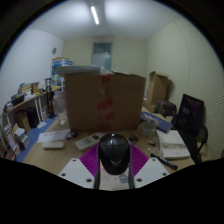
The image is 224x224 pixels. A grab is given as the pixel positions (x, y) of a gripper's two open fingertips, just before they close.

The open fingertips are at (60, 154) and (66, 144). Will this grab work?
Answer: No

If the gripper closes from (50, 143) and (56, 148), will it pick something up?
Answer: No

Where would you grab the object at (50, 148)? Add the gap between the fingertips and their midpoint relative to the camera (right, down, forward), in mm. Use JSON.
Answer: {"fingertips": [[49, 151], [57, 140]], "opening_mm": 90, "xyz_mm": [-283, 166, 328]}

